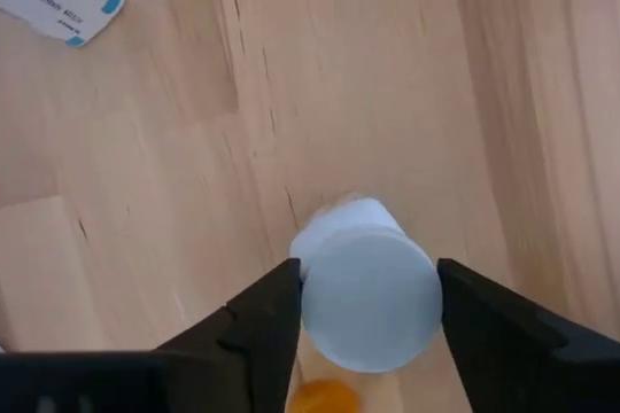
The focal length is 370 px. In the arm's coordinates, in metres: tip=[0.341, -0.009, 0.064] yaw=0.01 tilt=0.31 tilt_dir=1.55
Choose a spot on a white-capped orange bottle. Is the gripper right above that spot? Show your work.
White-capped orange bottle: at (369, 299)
Going straight down, the gripper lands at: (374, 271)
Gap right in the image ~ -0.003 m
Gap up in the image ~ -0.005 m
Image right, in the arm's axes = (cos(yaw), sin(yaw)) = (cos(0.01), sin(0.01)) = (1.000, 0.010)
Image up, in the arm's axes = (-sin(yaw), cos(yaw)) = (-0.010, 1.000)
Move = gap right * image right + gap up * image up = -0.003 * (1.000, 0.010) + (-0.005) * (-0.010, 1.000) = (-0.003, -0.005) m
Target = tip + move = (0.341, -0.009) + (-0.003, -0.005) = (0.338, -0.014) m
Length of the move = sqrt((-0.003)**2 + (-0.005)**2) = 0.006 m
Lined up (within 0.02 m)? 0.006 < 0.02, so yes
